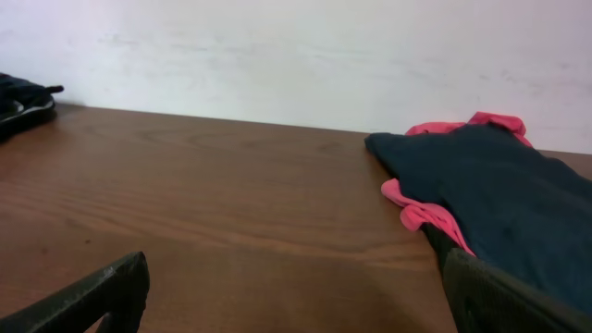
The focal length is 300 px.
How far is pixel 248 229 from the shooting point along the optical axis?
0.35 metres

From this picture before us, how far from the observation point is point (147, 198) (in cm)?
39.4

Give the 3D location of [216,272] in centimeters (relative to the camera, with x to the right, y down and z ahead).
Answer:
(-7.6, 10.7, 29.9)

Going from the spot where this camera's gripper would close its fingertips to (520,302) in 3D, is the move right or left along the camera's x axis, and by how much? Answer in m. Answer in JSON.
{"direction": "right", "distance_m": 0.049}

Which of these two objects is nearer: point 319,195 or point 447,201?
point 447,201

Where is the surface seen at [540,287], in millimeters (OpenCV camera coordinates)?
(224, 111, 270)

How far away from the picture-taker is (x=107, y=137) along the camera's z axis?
1.773 ft

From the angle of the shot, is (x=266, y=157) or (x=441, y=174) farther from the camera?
(x=266, y=157)

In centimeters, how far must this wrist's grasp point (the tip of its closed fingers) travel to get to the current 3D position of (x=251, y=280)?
21.8

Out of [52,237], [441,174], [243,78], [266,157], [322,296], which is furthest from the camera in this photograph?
[243,78]

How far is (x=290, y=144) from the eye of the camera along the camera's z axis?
0.55 m

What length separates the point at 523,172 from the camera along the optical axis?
0.41 m

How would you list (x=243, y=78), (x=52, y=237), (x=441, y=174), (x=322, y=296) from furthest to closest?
(x=243, y=78)
(x=441, y=174)
(x=52, y=237)
(x=322, y=296)

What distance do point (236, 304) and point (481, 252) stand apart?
24.5 centimetres

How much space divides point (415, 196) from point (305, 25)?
342 millimetres

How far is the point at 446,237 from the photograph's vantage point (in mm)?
329

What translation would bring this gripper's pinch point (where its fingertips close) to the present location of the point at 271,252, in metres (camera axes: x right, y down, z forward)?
(-0.024, 0.060, 0.232)

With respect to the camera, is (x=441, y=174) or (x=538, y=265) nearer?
(x=538, y=265)

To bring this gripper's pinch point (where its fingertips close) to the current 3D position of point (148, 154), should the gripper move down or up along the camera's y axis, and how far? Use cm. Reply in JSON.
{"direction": "up", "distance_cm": 5.3}

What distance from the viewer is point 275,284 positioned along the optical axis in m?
0.29

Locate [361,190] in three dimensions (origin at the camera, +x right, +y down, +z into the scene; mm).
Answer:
(99, 36, 438)

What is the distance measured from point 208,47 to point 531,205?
1.813 feet

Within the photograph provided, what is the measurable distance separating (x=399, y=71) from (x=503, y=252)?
1.171ft

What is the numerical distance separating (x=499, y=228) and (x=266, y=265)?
0.25m

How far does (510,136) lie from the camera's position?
0.53m

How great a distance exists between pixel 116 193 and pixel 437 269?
0.41 m

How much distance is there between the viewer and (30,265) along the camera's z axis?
0.29 meters
